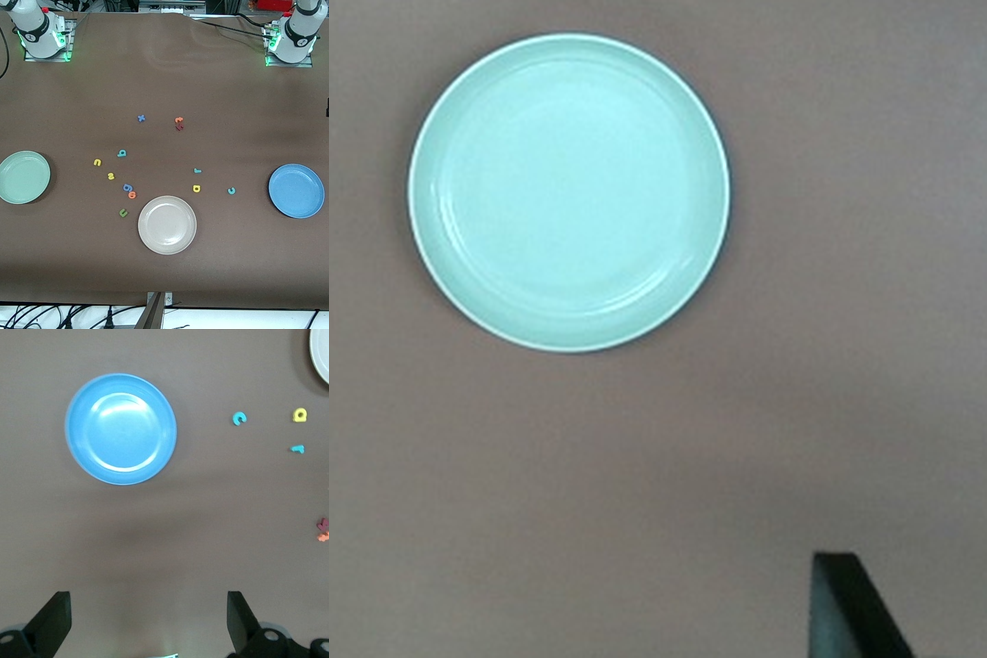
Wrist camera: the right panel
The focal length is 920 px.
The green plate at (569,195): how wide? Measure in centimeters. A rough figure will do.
20 cm
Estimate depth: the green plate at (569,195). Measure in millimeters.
589 mm
